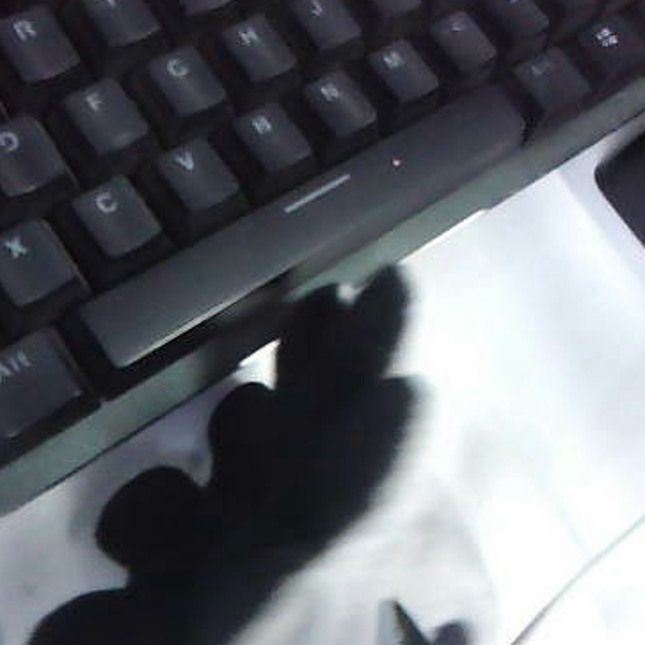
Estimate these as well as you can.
Measured left/right from the fingertips, the octopus located at [269, 519] sits 0.9 centimetres right.
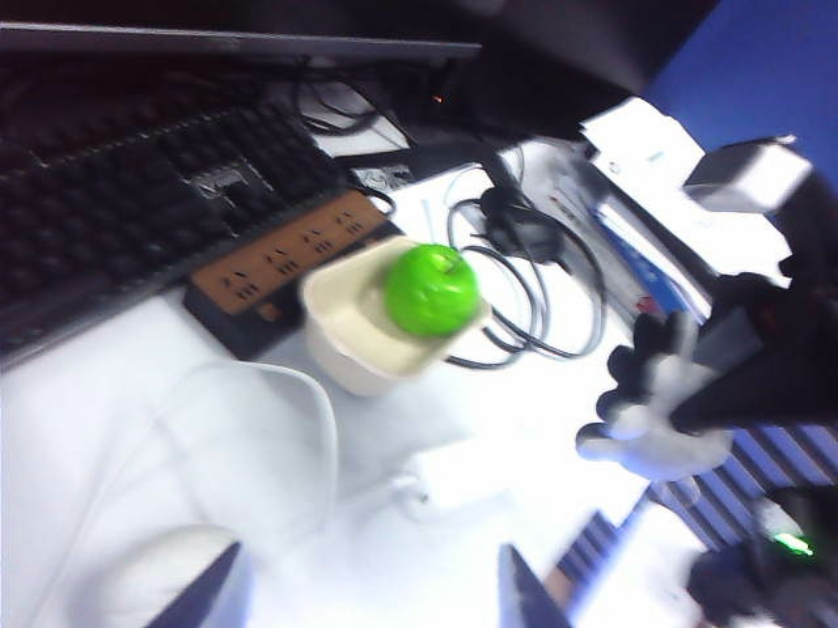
Measured left/right from the fingertips, the octopus located at [655, 440] sits 11.6 centimetres right.
